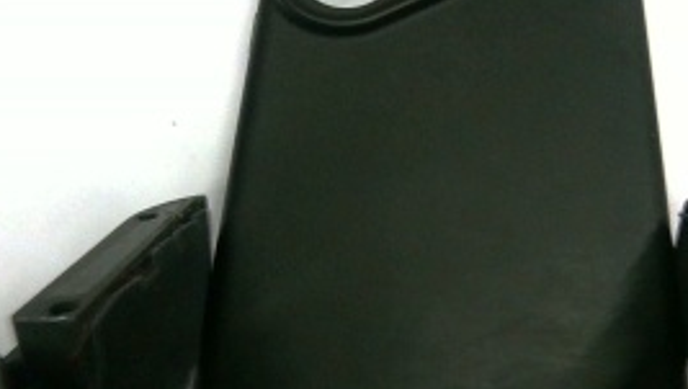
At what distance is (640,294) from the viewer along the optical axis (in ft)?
0.268

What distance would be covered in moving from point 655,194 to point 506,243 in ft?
0.086

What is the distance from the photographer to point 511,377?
0.258ft

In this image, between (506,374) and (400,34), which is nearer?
(506,374)

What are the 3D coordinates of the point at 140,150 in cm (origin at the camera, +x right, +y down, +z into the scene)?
(-3.9, -0.8, 11.3)

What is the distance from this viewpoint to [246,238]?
89 millimetres

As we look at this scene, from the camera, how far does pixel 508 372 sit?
7.9 cm

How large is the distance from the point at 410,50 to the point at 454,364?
2.10 inches

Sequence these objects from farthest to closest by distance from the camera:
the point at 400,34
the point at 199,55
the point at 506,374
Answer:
1. the point at 199,55
2. the point at 400,34
3. the point at 506,374

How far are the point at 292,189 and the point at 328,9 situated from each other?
34 millimetres

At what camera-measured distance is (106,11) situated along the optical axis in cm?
12.6

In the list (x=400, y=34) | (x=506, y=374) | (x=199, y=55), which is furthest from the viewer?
(x=199, y=55)

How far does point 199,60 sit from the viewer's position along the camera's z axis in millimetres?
120

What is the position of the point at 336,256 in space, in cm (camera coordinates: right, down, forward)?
(-0.1, 1.0, 8.6)

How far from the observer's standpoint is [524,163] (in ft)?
0.294

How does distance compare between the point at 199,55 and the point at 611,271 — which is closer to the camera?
the point at 611,271

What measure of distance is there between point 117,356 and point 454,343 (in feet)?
0.147

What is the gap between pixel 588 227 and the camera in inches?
3.35

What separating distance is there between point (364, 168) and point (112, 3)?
0.243 ft

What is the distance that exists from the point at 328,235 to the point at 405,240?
12 millimetres

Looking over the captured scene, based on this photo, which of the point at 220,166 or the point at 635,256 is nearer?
the point at 635,256

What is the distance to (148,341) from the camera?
7.0 centimetres

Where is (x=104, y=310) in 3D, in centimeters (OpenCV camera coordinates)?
(-2.7, 1.3, 6.4)
